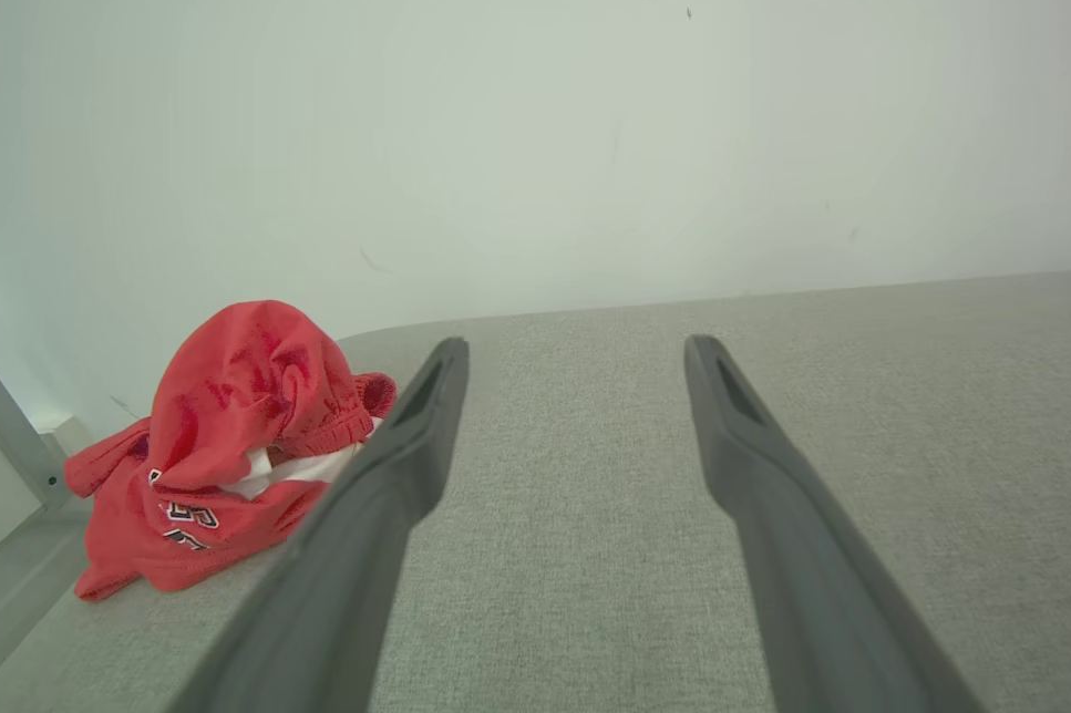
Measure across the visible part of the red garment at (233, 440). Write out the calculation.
True span ≈ 19.9 cm
Opposite edges: (80, 596), (333, 341)
Apparent span = sqrt((333 - 80)^2 + (596 - 341)^2) = 359 px
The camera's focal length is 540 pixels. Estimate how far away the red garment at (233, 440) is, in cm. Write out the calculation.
Distance from the camera = focal length * true span / apparent span = 540 * 19.9 / 359 = 29.9 cm
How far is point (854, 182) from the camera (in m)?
0.60
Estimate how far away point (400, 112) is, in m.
0.60
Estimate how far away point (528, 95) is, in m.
0.59
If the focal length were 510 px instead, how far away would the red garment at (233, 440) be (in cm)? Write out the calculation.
Distance from the camera = focal length * true span / apparent span = 510 * 19.9 / 359 = 28.3 cm
